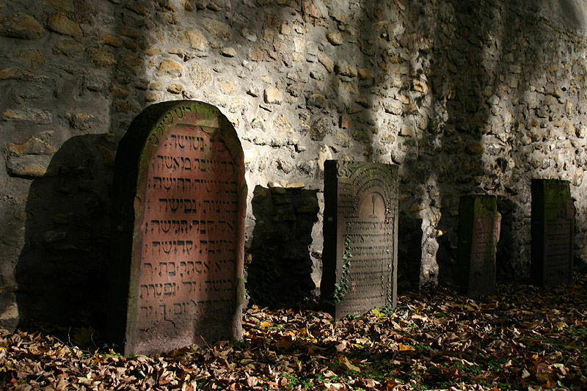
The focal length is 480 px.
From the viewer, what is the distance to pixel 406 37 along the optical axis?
5738 millimetres

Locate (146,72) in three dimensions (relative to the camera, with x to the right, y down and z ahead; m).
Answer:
(-1.18, -0.98, 3.85)

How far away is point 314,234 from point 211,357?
82.5 inches

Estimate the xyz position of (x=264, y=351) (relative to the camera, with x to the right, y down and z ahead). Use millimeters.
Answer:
(-190, 1026, 3166)

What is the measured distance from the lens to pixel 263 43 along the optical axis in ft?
14.8

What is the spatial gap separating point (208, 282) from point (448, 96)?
4364 millimetres

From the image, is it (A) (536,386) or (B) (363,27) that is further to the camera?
(B) (363,27)

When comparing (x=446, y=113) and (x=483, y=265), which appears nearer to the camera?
(x=483, y=265)

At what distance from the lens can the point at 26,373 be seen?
2500 millimetres

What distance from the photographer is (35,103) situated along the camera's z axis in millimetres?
3328

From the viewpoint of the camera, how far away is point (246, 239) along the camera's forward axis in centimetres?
442

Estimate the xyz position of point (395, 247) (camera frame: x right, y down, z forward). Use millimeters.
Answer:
(985, 501, 4641)

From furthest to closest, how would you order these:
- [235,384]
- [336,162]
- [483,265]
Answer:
1. [483,265]
2. [336,162]
3. [235,384]

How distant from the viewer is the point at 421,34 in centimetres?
589

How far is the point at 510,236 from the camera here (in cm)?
682

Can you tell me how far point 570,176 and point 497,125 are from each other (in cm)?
218

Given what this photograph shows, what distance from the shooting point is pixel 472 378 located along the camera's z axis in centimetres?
287

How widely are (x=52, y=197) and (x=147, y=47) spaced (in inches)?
54.6

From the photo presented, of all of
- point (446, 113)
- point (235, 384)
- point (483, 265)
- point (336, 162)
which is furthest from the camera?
point (446, 113)

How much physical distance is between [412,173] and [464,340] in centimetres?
256

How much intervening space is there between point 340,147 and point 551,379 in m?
2.96

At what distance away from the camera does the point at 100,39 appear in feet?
11.9

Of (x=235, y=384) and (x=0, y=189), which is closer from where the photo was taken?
(x=235, y=384)
